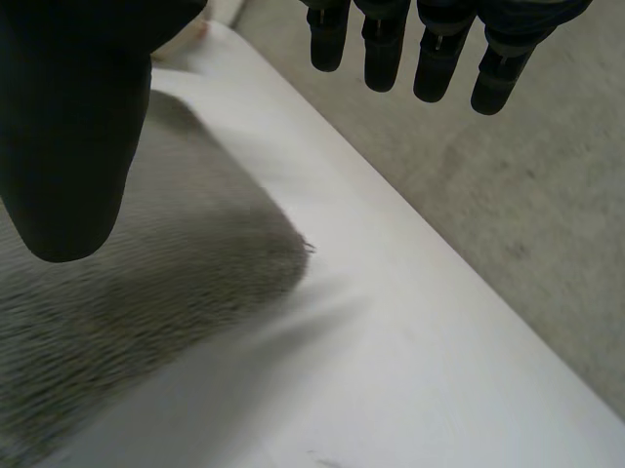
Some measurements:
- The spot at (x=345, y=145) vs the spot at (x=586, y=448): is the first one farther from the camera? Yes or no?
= Yes
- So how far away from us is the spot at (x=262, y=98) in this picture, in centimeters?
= 64
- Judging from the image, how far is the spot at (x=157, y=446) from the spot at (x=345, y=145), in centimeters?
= 63
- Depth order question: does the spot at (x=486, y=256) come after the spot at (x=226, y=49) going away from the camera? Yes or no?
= No
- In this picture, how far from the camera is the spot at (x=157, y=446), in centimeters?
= 17
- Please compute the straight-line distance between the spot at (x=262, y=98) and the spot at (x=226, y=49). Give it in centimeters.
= 18
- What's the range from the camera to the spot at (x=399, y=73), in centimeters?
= 69
